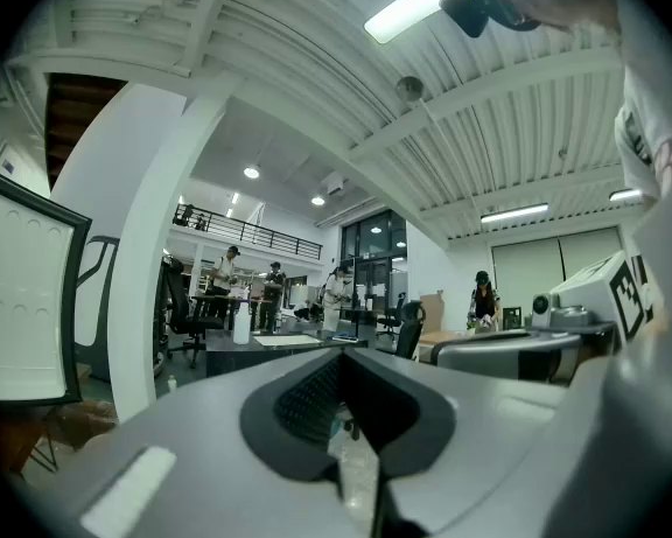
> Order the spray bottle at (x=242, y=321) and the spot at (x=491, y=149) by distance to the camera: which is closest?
the spray bottle at (x=242, y=321)
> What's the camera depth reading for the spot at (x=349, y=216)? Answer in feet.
22.9 feet
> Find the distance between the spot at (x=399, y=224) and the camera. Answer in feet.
19.2 feet
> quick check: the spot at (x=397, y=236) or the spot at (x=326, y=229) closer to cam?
the spot at (x=397, y=236)
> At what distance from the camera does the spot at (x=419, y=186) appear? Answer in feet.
7.5 feet
